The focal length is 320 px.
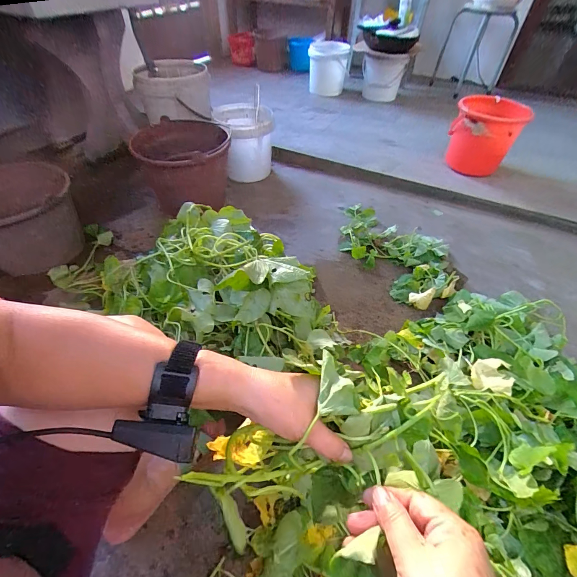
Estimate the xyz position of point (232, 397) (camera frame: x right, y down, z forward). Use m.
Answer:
(-0.049, 0.095, 0.274)

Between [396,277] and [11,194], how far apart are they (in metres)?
1.215

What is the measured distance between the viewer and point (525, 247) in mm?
1138

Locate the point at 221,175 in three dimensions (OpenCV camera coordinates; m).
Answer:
(-0.244, -0.410, 1.146)

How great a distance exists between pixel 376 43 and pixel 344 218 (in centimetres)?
149.4

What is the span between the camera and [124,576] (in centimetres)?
51.9

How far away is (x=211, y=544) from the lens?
1.767ft

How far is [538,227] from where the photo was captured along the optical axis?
1.219 m

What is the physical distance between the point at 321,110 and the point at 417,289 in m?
1.411

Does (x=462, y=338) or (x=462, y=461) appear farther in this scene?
(x=462, y=338)

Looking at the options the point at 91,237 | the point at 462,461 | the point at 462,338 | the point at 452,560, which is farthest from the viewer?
the point at 91,237

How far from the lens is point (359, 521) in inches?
9.29

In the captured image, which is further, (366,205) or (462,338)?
(366,205)

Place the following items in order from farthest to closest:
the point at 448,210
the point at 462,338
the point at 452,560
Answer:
the point at 448,210 → the point at 462,338 → the point at 452,560

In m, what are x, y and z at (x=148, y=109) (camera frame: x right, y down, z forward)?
(-0.600, -0.767, 1.353)

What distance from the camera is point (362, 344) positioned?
0.816 m

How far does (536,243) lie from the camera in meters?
1.153

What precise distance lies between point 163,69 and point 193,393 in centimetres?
160.3

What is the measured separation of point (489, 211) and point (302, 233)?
29.66 inches

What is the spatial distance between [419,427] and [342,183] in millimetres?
1265

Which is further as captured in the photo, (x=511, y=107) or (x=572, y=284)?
(x=511, y=107)

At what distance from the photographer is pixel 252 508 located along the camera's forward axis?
1.885ft

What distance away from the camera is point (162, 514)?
578mm
